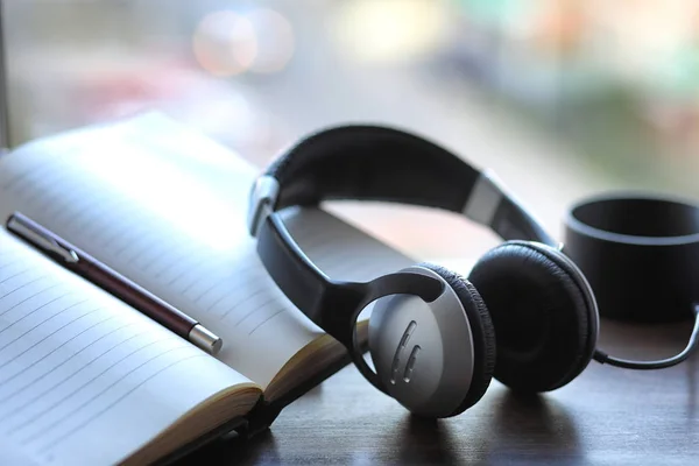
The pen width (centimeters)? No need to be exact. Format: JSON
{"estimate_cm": 1}

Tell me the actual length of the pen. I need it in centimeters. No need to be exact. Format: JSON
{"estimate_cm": 13}

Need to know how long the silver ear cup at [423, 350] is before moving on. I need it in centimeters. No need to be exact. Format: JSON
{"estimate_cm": 7}

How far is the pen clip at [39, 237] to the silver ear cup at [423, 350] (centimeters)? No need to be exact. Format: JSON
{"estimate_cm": 22}

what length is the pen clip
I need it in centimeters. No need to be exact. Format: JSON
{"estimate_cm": 4}

